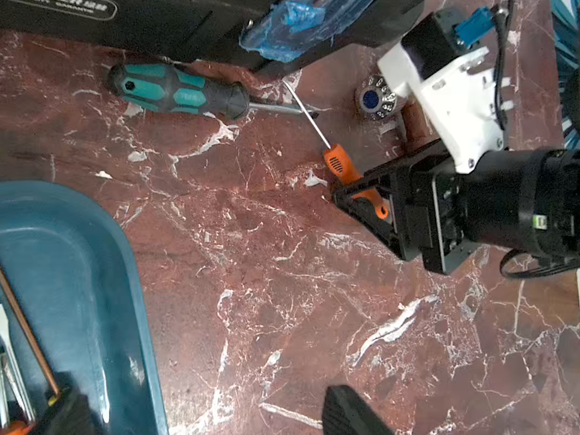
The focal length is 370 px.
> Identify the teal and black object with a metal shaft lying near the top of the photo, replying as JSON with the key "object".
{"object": "screwdriver"}
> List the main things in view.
Two screwdrivers, blue tray with tools, black case, blue plastic, black and white robotic gripper, marbled surface
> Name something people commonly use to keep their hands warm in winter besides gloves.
Mittens
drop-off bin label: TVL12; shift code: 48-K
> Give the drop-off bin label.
TVL12
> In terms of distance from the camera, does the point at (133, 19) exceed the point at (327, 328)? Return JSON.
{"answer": false}
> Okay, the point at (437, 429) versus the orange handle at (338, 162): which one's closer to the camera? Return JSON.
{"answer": "orange handle at (338, 162)"}
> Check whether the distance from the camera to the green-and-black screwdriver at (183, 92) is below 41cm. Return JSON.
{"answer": true}
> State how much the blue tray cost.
Can't tell from the photo
